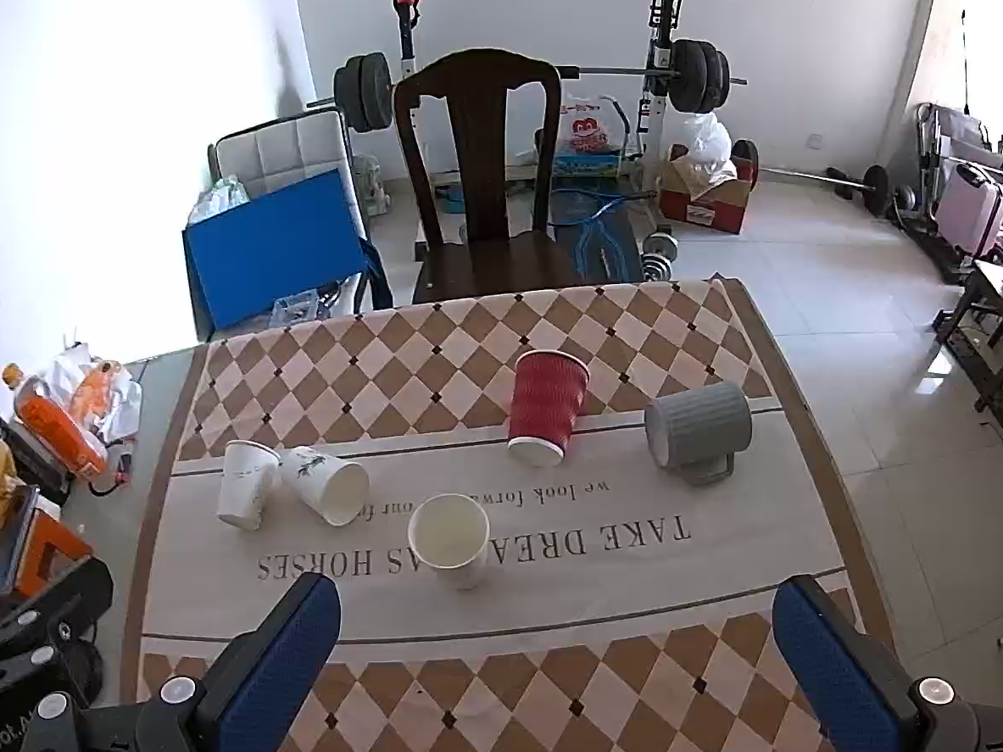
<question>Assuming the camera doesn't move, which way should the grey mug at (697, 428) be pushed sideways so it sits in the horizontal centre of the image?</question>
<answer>left</answer>
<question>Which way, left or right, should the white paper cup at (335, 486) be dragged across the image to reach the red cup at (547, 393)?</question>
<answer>right</answer>
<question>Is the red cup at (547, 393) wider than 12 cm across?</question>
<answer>no</answer>
